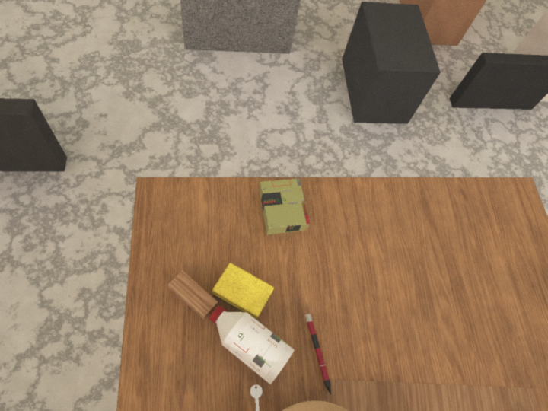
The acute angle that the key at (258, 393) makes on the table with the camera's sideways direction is 86 deg.
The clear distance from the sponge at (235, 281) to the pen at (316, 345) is 0.075 metres.
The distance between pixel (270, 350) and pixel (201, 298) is 0.158 metres.
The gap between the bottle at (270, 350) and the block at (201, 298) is 0.009 metres.
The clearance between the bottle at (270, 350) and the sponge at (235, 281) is 0.005 metres.
